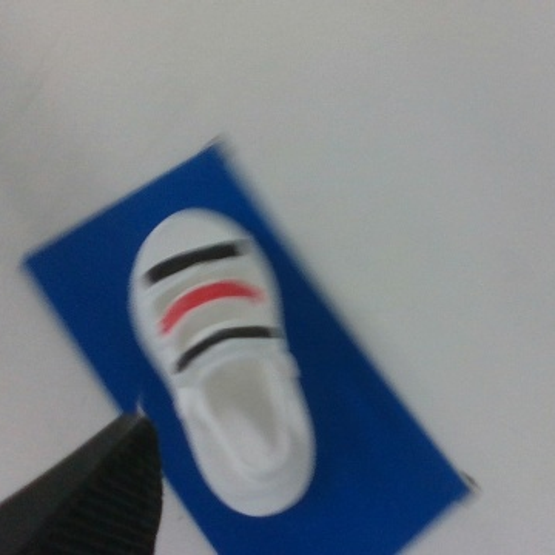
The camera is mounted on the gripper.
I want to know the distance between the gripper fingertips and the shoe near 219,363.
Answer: 134 millimetres
